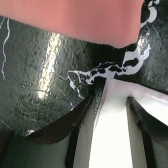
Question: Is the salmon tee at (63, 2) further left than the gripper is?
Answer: Yep

